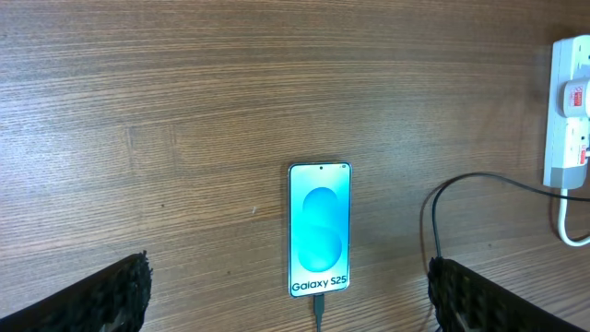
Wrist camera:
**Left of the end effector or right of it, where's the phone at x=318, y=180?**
right

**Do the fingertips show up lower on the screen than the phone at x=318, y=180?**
yes

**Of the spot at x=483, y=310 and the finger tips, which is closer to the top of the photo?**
the finger tips

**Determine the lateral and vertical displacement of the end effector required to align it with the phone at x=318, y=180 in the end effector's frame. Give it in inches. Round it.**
1 right, 3 down

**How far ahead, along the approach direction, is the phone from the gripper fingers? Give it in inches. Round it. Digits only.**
8

